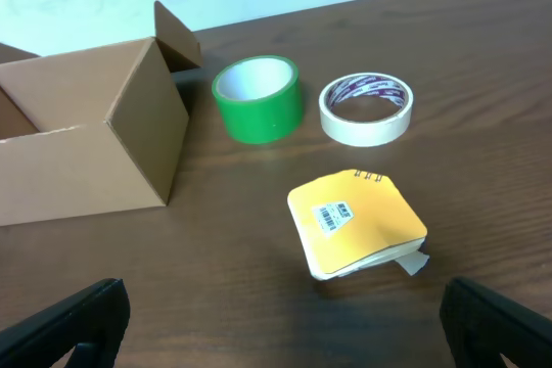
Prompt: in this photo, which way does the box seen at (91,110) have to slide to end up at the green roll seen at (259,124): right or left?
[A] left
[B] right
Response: B

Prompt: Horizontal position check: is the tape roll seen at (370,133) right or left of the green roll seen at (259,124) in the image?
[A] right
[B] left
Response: A

